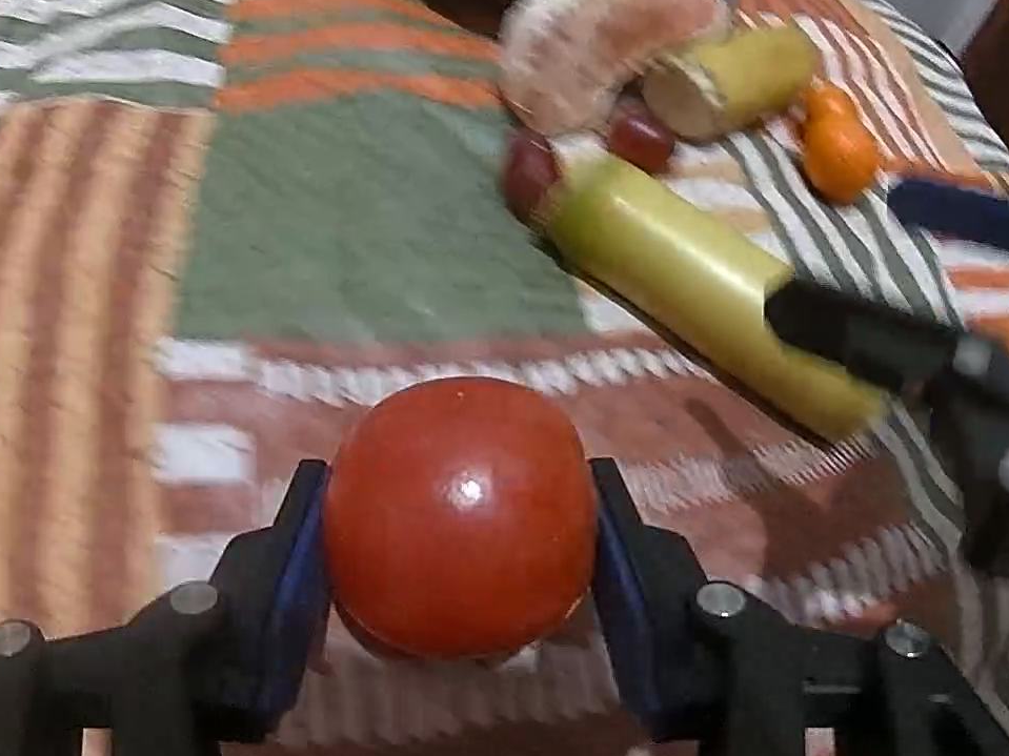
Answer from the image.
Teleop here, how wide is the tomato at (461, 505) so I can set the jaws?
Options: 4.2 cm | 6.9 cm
4.2 cm
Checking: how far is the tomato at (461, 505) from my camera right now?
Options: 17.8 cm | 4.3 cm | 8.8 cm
8.8 cm
